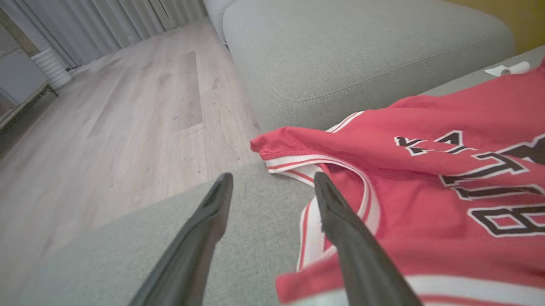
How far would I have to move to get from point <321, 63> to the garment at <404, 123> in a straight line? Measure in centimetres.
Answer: 24.6 cm
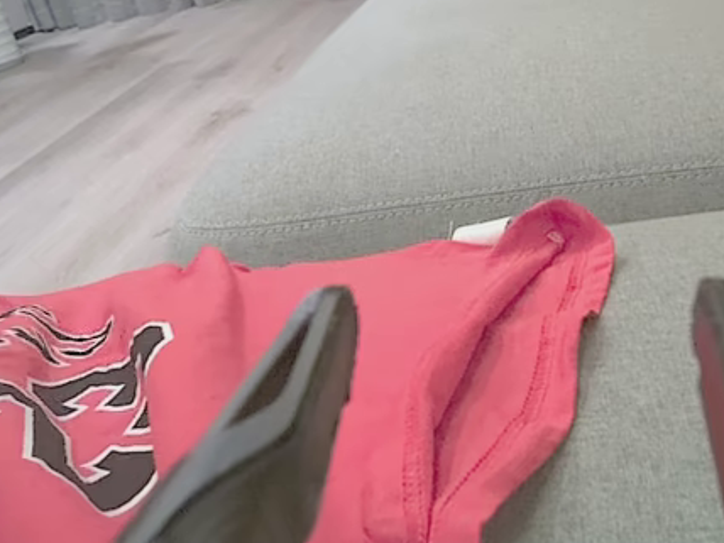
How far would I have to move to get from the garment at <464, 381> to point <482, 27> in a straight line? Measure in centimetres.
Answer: 58.2 cm
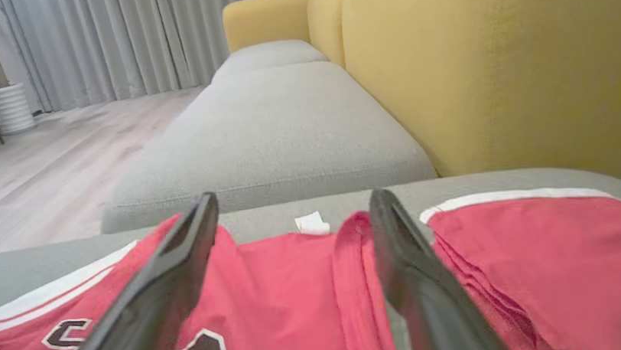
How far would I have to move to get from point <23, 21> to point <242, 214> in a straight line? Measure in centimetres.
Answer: 392.8 cm
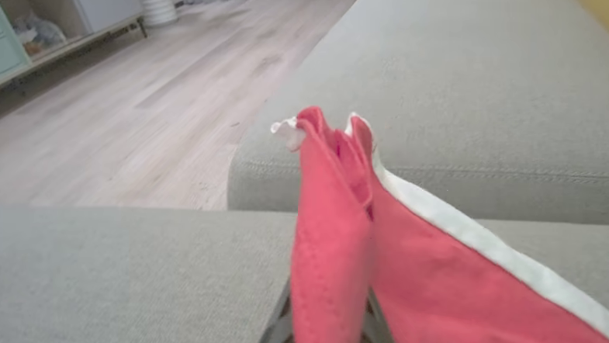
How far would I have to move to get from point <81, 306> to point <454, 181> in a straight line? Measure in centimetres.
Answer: 35.3 cm
